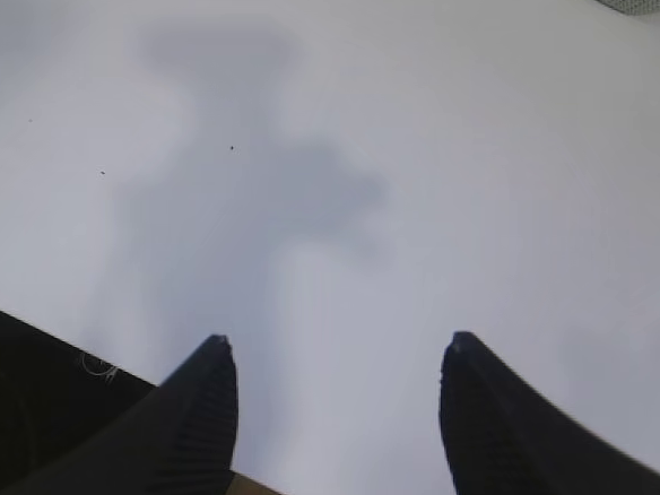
How far into the scene is pixel [78, 60], counting from the camera?
A) 18.4 centimetres
B) 37.0 centimetres
B) 37.0 centimetres

the depth at pixel [173, 115]?
A) 61.5 centimetres
B) 37.3 centimetres
C) 167.8 centimetres
D) 101.6 centimetres
B) 37.3 centimetres

Could you estimate how far pixel [7, 459] is from the camera?
A) 45.7 centimetres
B) 25.8 centimetres
A) 45.7 centimetres

